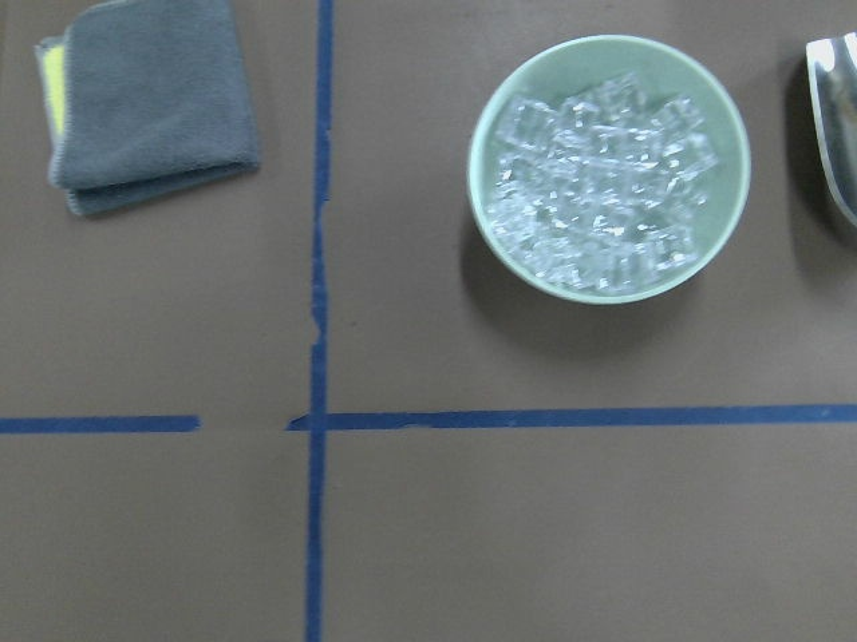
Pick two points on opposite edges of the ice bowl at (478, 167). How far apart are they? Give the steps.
Physical span ≈ 13.7 cm
Edges: (468, 170), (750, 170)
Span in the image = 750 - 468 = 282 px
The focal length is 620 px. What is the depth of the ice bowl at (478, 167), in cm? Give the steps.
Depth = focal length × physical span / span in the image = 620 × 13.7 / 282 = 30.1 cm
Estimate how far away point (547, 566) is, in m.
0.346
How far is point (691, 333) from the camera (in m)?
0.350
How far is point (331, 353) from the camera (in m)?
0.368
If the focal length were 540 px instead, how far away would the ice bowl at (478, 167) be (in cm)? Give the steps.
Depth = focal length × physical span / span in the image = 540 × 13.7 / 282 = 26.2 cm
